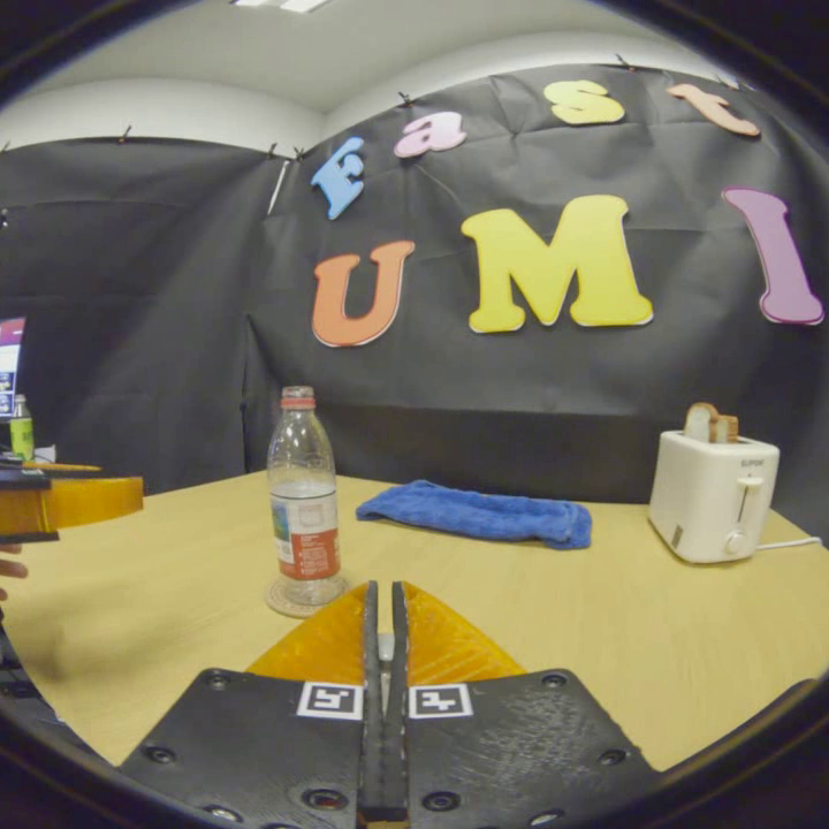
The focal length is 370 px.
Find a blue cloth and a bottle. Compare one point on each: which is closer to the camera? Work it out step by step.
Blue cloth: pixel (425, 504), depth ≈ 55.1 cm
Bottle: pixel (302, 462), depth ≈ 27.7 cm
Comparison: 27.7 < 55.1
Closer: bottle
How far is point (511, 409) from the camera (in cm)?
62.6
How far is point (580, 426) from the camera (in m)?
0.55
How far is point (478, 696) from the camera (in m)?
0.06
